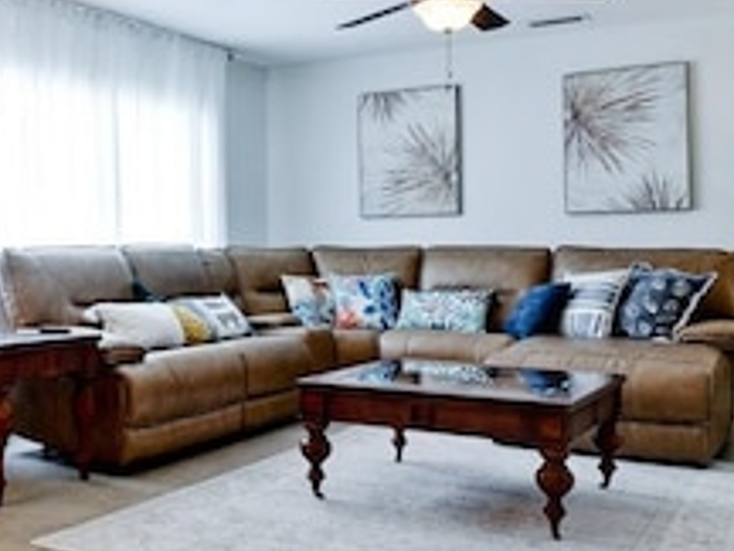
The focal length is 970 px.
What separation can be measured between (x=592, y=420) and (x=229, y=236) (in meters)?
3.74

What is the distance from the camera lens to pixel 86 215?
17.7 feet

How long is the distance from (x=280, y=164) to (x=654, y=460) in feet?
12.2

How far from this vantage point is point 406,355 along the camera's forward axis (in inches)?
224

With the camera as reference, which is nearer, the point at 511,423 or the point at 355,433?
the point at 511,423

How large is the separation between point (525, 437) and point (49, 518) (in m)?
1.67

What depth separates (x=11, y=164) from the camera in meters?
4.86

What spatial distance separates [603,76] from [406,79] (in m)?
1.26

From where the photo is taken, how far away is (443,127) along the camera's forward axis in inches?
278

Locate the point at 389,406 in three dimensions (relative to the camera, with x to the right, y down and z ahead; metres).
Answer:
(0.05, 0.48, 3.74)

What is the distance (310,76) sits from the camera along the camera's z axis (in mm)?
7451

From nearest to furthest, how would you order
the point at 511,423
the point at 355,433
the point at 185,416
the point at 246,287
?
the point at 511,423, the point at 185,416, the point at 355,433, the point at 246,287

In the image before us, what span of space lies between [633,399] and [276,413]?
165 centimetres

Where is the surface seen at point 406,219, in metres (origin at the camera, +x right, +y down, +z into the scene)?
(0.22, -0.40, 7.24)

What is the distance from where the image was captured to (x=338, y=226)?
741cm

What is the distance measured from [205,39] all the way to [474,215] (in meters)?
2.18

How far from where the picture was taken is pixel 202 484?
4014mm

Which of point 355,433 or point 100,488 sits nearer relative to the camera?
point 100,488

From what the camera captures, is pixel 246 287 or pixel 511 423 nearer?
pixel 511 423

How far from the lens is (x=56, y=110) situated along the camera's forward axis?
5.16m

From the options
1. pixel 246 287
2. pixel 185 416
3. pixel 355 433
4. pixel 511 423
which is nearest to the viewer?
pixel 511 423

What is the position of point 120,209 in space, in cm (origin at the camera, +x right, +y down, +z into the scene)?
(-147, -40, 570)

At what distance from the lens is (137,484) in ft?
13.1
